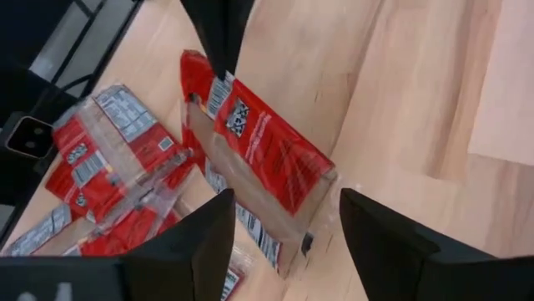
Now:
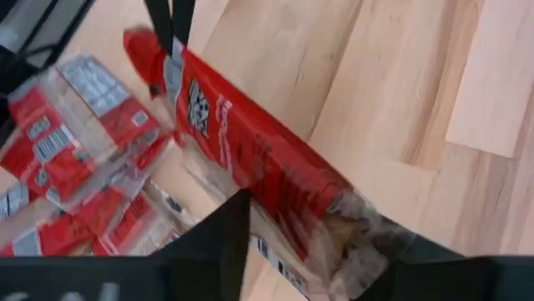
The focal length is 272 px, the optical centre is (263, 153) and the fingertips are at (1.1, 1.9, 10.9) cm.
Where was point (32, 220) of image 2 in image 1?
[74, 238]
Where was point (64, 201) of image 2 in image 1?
[99, 221]
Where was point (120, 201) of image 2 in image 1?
[154, 219]
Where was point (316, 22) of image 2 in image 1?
[332, 43]
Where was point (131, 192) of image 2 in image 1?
[163, 210]
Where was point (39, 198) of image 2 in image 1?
[81, 218]
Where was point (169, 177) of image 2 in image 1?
[197, 196]
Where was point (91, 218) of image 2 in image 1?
[127, 236]
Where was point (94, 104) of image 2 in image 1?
[125, 131]
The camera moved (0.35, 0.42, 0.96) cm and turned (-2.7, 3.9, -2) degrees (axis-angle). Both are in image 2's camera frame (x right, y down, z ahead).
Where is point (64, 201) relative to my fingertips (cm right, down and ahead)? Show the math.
Match in image 1: (99, 221)
Lens distortion: small
With the camera's turn undone = (99, 221) rotated by (2.7, -3.9, 2) degrees = (72, 204)
Shift in x = 72 - 64 = 8 px, too small to triangulate
Depth by eye ≈ 22.5 cm
Right of the camera ≈ -16.7 cm
Down from the camera ≈ 4.0 cm
Offset = (right, down, depth) - fingertips = (-16.7, 4.0, 22.5) - (1.1, 1.9, 10.9) = (-17.8, 2.1, 11.6) cm
Between the fingers? no
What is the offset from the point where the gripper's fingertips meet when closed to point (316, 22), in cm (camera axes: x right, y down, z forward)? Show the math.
Match in image 1: (332, 43)
Lens distortion: small, but the shift is too small to rely on once the turn is undone
Depth by eye ≈ 25.6 cm
Right of the camera = (x - centre x) * depth / focal length = (316 - 263) * 25.6 / 272 = 5.0 cm
Down from the camera = (y - centre y) * depth / focal length = (22 - 153) * 25.6 / 272 = -12.3 cm
Offset = (right, down, depth) - fingertips = (5.0, -12.3, 25.6) - (1.1, 1.9, 10.9) = (3.9, -14.2, 14.7) cm
Between the fingers? no
